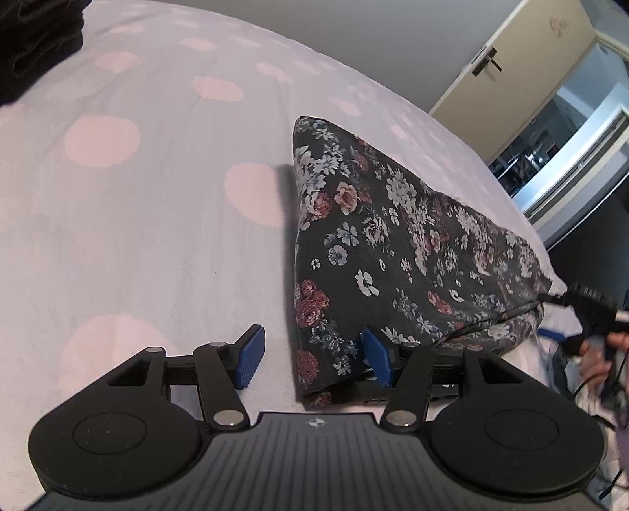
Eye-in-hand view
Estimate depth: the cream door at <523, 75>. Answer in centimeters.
117.0 centimeters
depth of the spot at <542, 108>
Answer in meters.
1.325 meters
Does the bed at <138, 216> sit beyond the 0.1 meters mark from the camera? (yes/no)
yes
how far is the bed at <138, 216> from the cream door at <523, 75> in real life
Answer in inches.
80.2 inches
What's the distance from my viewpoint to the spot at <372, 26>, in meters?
1.136 meters
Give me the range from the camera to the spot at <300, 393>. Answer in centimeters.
13.1 centimeters
